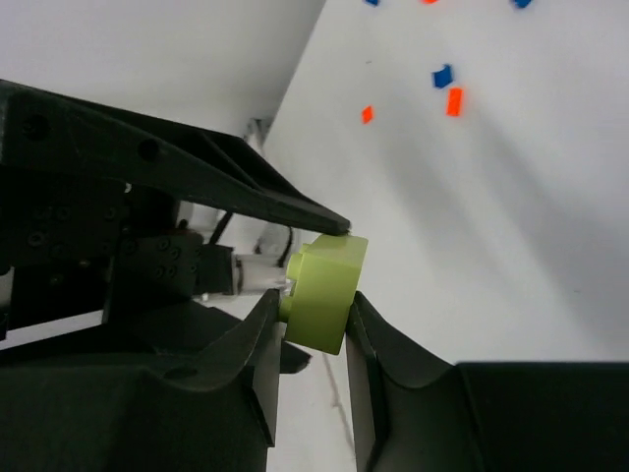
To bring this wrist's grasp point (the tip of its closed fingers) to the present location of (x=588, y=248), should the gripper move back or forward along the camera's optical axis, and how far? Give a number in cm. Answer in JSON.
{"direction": "forward", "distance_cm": 10.5}

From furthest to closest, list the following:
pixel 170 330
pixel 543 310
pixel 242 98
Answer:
pixel 242 98 > pixel 543 310 > pixel 170 330

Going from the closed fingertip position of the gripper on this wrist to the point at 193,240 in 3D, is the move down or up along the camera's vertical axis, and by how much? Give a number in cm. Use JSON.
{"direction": "up", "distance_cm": 2.2}

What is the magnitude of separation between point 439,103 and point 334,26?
25.1 centimetres

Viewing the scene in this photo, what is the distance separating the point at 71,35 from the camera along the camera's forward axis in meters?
0.575

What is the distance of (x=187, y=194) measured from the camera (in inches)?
5.51

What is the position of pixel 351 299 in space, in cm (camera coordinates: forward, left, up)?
(12.3, -0.9, -1.9)

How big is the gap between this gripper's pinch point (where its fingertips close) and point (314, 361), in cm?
42.2

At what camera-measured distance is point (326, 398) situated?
1.687 ft

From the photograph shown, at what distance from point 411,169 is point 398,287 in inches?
4.86

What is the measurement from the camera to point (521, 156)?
0.969ft

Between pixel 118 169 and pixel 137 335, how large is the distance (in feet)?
0.244

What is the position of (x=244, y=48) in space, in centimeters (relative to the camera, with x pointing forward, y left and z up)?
(66.5, 13.4, 33.2)

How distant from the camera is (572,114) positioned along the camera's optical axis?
26.4 centimetres

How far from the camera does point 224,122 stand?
78.4 cm

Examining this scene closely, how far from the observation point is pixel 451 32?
14.04 inches

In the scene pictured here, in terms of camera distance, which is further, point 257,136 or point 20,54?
point 257,136

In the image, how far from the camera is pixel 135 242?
17.1cm

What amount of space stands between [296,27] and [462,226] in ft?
1.648

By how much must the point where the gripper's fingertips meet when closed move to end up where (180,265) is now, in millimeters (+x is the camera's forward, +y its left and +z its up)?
(49, 70, 9)

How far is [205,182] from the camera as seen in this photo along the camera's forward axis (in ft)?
0.462

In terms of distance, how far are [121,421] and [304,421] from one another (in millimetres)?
590

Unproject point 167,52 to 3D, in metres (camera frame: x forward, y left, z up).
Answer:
(0.635, 0.255, 0.312)

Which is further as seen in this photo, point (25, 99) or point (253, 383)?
point (25, 99)

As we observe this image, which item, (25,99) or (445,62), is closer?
(25,99)

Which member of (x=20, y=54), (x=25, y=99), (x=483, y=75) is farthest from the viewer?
(x=20, y=54)

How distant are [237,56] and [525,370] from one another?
741 millimetres
